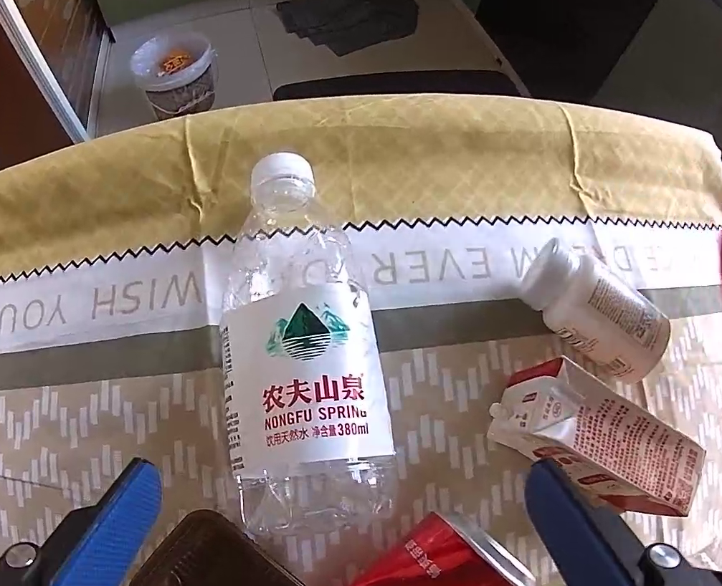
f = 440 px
(1) What's the length of the vector from pixel x=551, y=440 to pixel x=11, y=244?
1. 8.8 cm
2. 32.1 cm
3. 16.8 cm
4. 61.4 cm
Solution: 2.
(2) How much distance separates the camera from pixel x=230, y=147?
1. 194.6 cm
2. 96.0 cm
3. 23.4 cm
4. 47.4 cm
Solution: 3.
(3) the camera and pixel x=345, y=122 less than 10 cm apart?
1. Yes
2. No
Solution: 2.
(4) Which is the closer of the two, pixel x=604, y=488 or pixel x=250, y=98?
1. pixel x=250, y=98
2. pixel x=604, y=488
Solution: 2.
(5) depth of pixel x=111, y=69
1. 85.2 cm
2. 120.8 cm
Solution: 2.
(6) is pixel x=11, y=244 closer than 10 cm to the camera
1. Yes
2. No
Solution: 2.
(7) Please determine how far apart pixel x=250, y=98 and pixel x=345, y=122 are.
1. 27.2 cm
2. 111.7 cm
3. 55.1 cm
Solution: 2.
